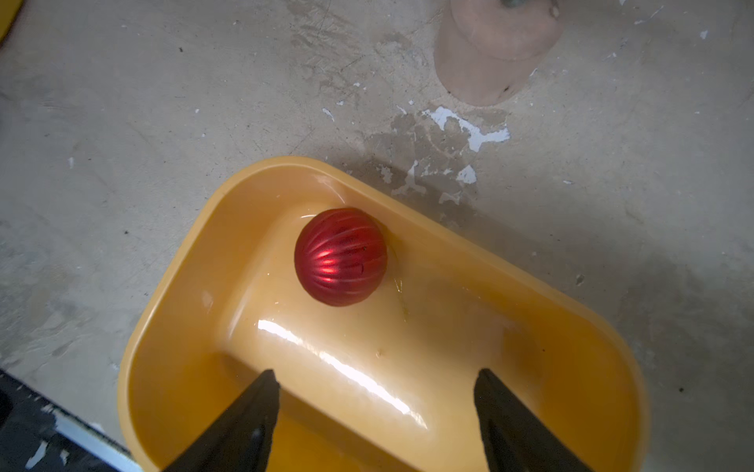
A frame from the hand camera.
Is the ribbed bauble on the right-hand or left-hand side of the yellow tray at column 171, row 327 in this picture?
right
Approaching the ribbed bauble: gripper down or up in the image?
up
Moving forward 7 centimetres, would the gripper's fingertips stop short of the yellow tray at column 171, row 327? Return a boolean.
false
